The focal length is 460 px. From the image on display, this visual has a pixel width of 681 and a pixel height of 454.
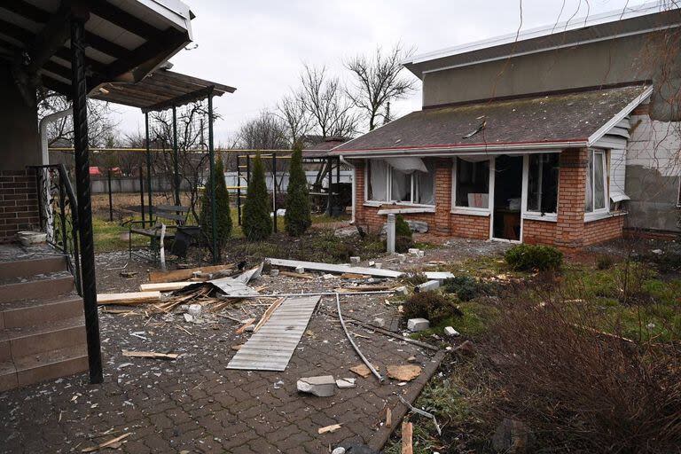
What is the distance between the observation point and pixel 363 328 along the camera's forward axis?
5.47 m

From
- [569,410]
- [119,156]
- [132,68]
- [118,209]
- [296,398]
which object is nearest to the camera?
[569,410]

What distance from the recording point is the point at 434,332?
522cm

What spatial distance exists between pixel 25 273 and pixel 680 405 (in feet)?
17.7

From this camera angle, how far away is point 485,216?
1189 centimetres

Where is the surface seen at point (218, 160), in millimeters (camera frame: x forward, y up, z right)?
(10898, 1574, -2905)

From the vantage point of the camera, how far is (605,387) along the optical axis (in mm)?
2424

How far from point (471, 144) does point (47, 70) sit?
8.77m

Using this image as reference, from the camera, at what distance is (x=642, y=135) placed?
11.1 meters

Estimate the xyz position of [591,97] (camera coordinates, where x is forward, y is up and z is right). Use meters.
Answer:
(11.38, 3.21, 6.26)

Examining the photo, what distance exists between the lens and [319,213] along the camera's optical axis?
62.5 feet

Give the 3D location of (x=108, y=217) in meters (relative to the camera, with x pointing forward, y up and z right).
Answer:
(16.41, 0.33, -8.32)

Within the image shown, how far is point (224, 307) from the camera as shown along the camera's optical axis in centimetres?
617

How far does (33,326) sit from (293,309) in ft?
9.58

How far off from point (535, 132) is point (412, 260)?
4.26 metres

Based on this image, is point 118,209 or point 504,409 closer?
point 504,409

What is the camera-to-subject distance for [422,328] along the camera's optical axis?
210 inches

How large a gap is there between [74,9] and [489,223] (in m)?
10.3

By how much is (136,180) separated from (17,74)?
18623mm

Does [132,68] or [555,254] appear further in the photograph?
[555,254]

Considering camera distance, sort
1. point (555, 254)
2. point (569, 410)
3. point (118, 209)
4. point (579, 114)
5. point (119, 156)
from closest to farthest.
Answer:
point (569, 410) → point (555, 254) → point (579, 114) → point (118, 209) → point (119, 156)

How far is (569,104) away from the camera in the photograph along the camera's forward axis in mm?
11602
